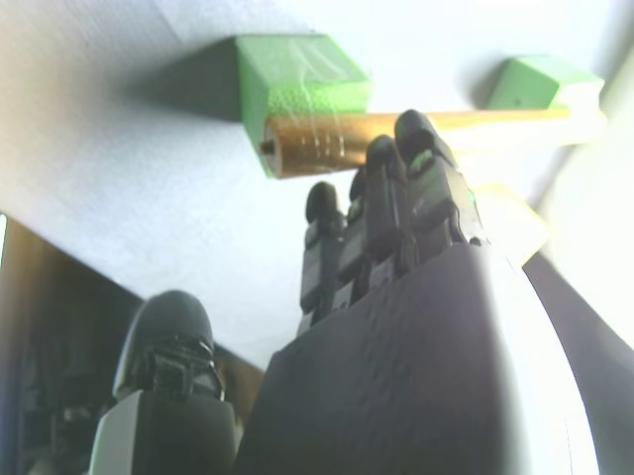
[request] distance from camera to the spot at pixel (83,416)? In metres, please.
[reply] 1.08 metres
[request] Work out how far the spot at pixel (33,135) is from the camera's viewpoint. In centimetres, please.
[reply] 18 centimetres
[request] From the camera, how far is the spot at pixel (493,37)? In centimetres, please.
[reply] 27 centimetres
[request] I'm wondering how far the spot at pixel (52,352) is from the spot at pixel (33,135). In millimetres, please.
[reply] 1196 millimetres
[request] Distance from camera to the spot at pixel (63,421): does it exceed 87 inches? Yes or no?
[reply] no
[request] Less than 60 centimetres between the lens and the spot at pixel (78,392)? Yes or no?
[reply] no
